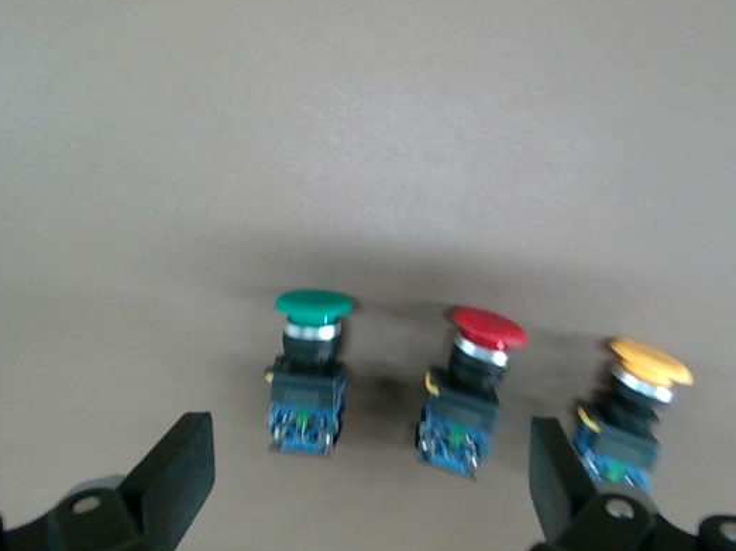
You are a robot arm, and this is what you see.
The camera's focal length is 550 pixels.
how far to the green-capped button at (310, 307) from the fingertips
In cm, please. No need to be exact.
11
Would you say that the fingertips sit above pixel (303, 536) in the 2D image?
yes
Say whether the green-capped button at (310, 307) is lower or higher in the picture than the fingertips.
higher
